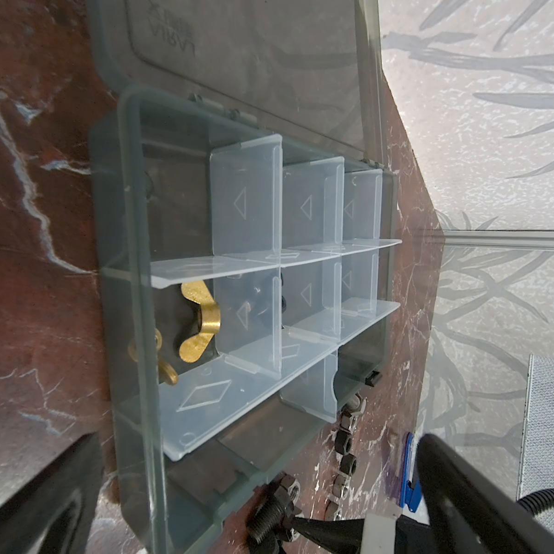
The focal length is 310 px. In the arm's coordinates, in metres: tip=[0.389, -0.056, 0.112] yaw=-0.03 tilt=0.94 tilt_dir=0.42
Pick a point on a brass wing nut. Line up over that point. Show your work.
Brass wing nut: pixel (192, 349)
Where the gripper would land: (157, 399)
Error right in the image ~ 0.048 m
Error up in the image ~ -0.001 m
Image right, in the arm's axes = (cos(yaw), sin(yaw)) = (cos(-0.03), sin(-0.03)) = (1.000, -0.030)
Image up, in the arm's axes = (-sin(yaw), cos(yaw)) = (0.030, 1.000)
Move = error right * image right + error up * image up = 0.048 * (1.000, -0.030) + (-0.001) * (0.030, 1.000) = (0.048, -0.002) m
New position = tip + move = (0.389, -0.056) + (0.048, -0.002) = (0.437, -0.058) m
Distance to move = sqrt(0.048**2 + (-0.002)**2) = 0.048 m
Lined up before the move (within 0.02 m)? 0.048 >= 0.02, so no
